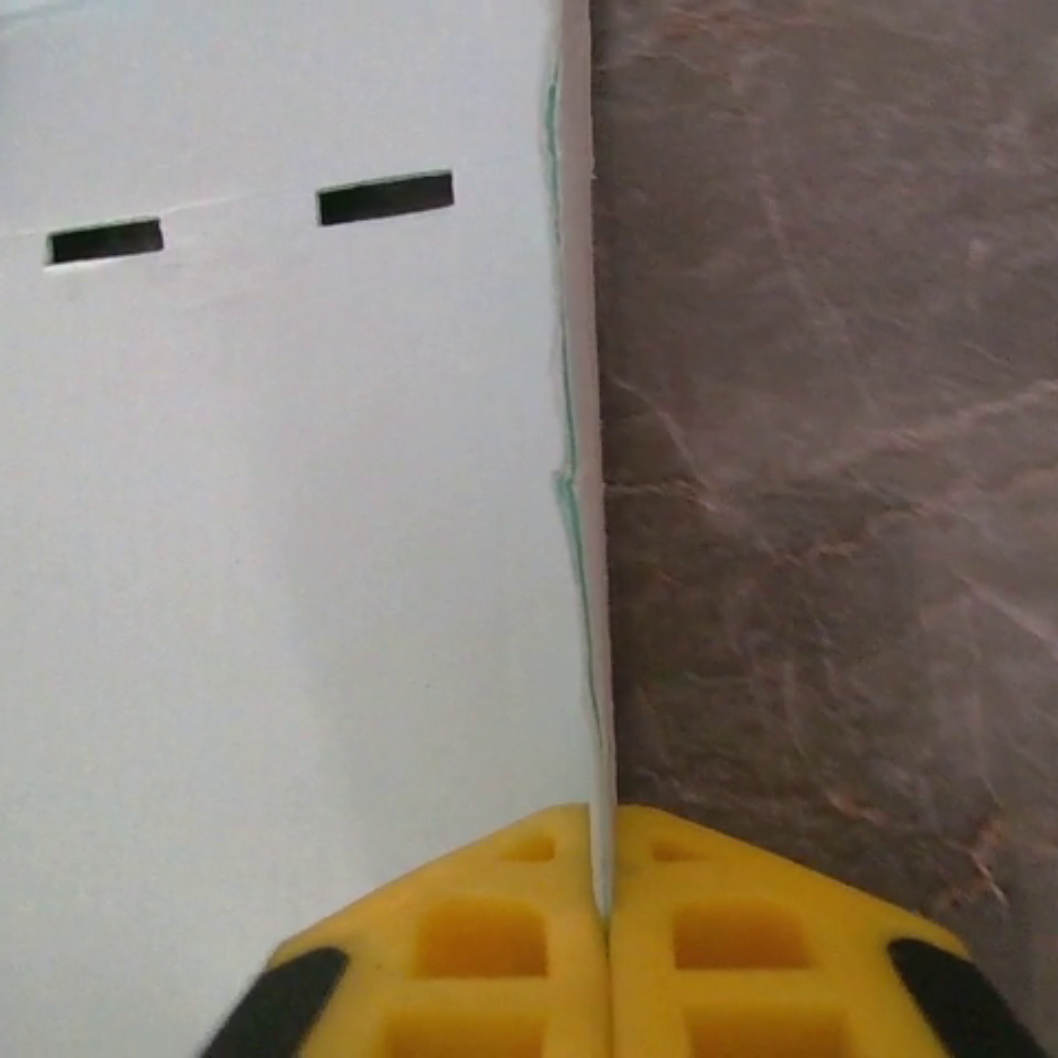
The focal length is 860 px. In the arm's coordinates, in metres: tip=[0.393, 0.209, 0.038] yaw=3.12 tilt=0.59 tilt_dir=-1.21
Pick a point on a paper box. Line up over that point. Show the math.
Paper box: pixel (278, 596)
Where the gripper would land: (645, 807)
Offset right in the image ≈ -0.051 m
Offset up in the image ≈ 0.027 m
Image right, in the arm's axes = (cos(yaw), sin(yaw)) = (cos(3.12), sin(3.12)) = (-1.000, 0.022)
Image up, in the arm's axes = (-sin(yaw), cos(yaw)) = (-0.022, -1.000)
Move = offset right × image right + offset up × image up = -0.051 × (-1.000, 0.022) + 0.027 × (-0.022, -1.000) = (0.050, -0.028) m
Goal = tip + move = (0.393, 0.209) + (0.050, -0.028) = (0.443, 0.181) m
Distance to move = √(0.050² + (-0.028)²) = 0.057 m
Already lined up (within 0.02 m)? 0.057 ≥ 0.02, so no
